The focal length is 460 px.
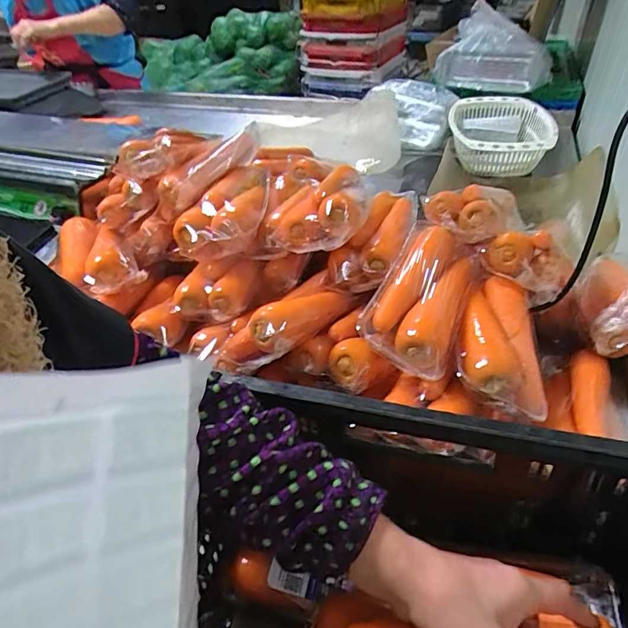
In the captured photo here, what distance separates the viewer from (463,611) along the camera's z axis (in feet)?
0.91

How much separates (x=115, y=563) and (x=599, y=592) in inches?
16.82

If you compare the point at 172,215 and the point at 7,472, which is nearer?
the point at 7,472

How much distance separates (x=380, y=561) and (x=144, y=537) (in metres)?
0.21

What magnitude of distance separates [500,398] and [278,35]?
2.57m

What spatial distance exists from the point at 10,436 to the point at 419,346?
0.37m

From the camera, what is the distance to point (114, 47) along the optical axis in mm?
1488

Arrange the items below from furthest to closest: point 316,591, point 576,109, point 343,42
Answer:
point 343,42, point 576,109, point 316,591

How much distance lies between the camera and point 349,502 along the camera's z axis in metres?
0.30

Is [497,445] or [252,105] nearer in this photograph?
[497,445]

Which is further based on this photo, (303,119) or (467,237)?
(303,119)

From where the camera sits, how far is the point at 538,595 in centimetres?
30.3

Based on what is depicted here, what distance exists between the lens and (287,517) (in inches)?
11.83

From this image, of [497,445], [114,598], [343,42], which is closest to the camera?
[114,598]

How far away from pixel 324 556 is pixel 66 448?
23.4 centimetres

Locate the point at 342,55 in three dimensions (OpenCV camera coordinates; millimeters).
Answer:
(137, -1234, 2202)

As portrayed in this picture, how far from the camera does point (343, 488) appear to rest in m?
0.31

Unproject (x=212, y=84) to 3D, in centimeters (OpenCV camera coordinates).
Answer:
(-48.7, -110.1, 220.9)

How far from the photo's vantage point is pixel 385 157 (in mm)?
1096

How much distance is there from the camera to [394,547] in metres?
0.30

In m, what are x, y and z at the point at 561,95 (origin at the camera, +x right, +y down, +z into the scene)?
(0.695, -0.615, 1.294)

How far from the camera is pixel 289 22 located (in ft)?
7.64

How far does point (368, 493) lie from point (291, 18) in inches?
97.35
